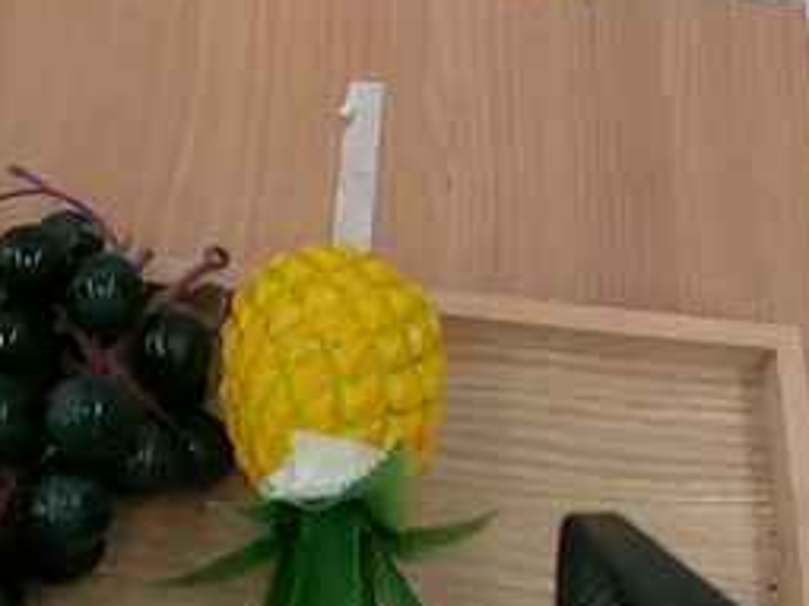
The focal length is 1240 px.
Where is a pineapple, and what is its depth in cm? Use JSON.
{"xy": [328, 366], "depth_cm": 29.0}
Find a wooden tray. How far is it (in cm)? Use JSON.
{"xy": [661, 442], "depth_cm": 34.7}
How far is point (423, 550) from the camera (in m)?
0.309
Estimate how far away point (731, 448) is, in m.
0.346
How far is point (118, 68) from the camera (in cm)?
42.3
